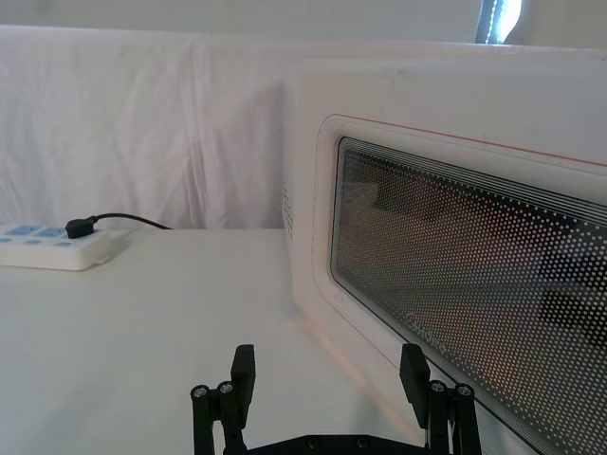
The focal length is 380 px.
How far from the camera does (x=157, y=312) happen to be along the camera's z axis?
39.7cm

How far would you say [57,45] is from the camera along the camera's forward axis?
0.561m

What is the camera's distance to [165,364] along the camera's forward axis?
0.325 m

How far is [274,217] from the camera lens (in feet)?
2.289

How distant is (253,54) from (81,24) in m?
0.423

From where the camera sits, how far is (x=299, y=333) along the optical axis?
1.217 feet

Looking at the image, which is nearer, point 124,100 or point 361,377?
point 361,377

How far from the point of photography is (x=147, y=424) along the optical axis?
26.8 centimetres

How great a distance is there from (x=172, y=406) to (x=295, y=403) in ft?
0.308

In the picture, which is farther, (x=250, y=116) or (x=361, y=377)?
(x=250, y=116)

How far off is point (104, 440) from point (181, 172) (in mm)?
466

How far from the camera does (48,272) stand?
0.464 metres

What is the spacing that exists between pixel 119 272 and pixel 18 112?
1.124ft

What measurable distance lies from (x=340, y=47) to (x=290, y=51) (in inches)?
3.23

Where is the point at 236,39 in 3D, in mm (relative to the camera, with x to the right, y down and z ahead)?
(-111, -299, 594)

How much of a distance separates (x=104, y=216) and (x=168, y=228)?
0.115 meters

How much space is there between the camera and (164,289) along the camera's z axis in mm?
439

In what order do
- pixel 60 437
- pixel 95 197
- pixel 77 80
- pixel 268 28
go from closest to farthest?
1. pixel 60 437
2. pixel 77 80
3. pixel 95 197
4. pixel 268 28

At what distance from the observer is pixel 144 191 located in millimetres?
651

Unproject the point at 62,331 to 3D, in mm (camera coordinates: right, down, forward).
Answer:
(-237, 101, 361)

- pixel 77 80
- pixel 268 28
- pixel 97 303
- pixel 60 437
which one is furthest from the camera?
pixel 268 28

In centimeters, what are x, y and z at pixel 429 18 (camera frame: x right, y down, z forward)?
(27.0, -46.1, 82.2)

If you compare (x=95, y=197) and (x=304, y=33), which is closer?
(x=95, y=197)
